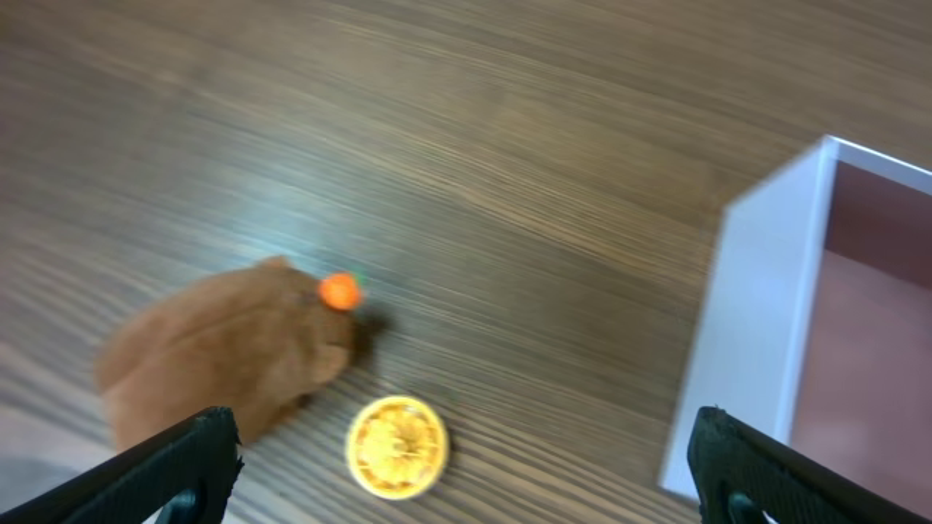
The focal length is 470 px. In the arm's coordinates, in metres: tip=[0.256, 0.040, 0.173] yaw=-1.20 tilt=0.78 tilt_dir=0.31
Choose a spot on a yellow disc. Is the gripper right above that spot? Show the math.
Yellow disc: pixel (396, 438)
Spot straight below the gripper: (444, 424)
Offset right in the picture ≈ -0.025 m
Offset up in the picture ≈ -0.006 m
Picture right, in the arm's axes = (cos(yaw), sin(yaw)) = (cos(-1.20), sin(-1.20)) = (0.362, -0.932)
Picture up, in the arm's axes = (-sin(yaw), cos(yaw)) = (0.932, 0.362)
Move = offset right · picture right + offset up · picture up = -0.025 · (0.362, -0.932) + (-0.006) · (0.932, 0.362) = (-0.015, 0.021) m
Target = tip + move = (0.256, 0.040) + (-0.015, 0.021) = (0.241, 0.061) m
Distance to move = √((-0.015)² + 0.021²) = 0.026 m
Lined up (within 0.02 m)? 0.026 ≥ 0.02, so no
